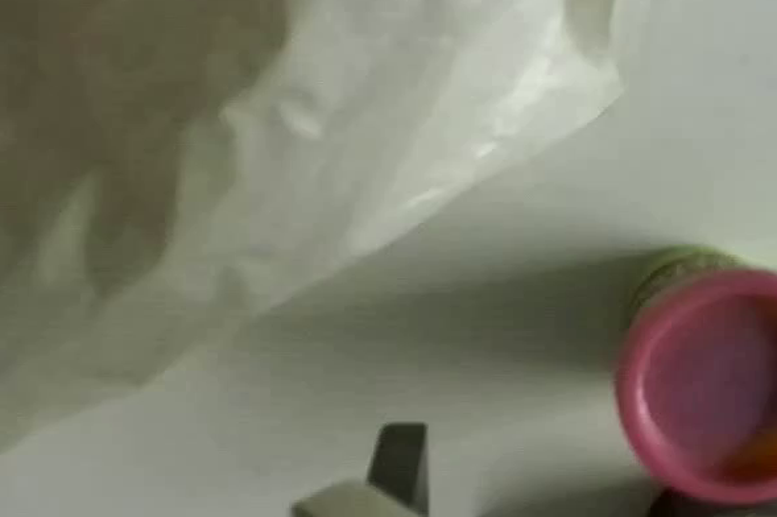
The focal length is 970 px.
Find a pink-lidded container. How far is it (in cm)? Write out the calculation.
Position in the image: (740, 379)
Edges: (695, 496), (775, 272)
Apparent size = √((775 - 695)² + (496 - 272)²) = 238 px
True size ≈ 5.0 cm
Distance = focal length × true size / apparent size = 970 × 5.0 / 238 = 20.4 cm
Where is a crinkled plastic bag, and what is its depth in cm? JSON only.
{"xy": [83, 82], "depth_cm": 16.2}
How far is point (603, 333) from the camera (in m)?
0.25
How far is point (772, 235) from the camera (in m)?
0.24
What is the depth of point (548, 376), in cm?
25.4
